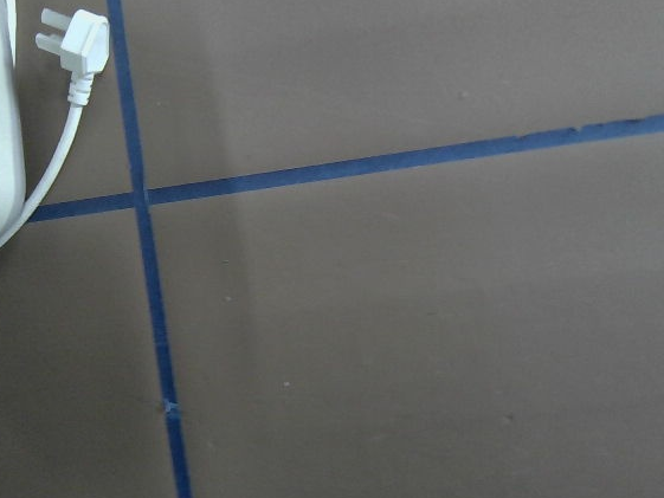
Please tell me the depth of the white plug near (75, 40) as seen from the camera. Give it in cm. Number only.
32.1
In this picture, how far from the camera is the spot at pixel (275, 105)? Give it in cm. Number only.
33.7
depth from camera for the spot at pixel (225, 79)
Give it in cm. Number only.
34.2
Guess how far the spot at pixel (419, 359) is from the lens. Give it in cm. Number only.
32.8
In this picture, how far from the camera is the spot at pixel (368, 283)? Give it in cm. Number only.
33.2
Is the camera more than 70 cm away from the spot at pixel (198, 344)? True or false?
false
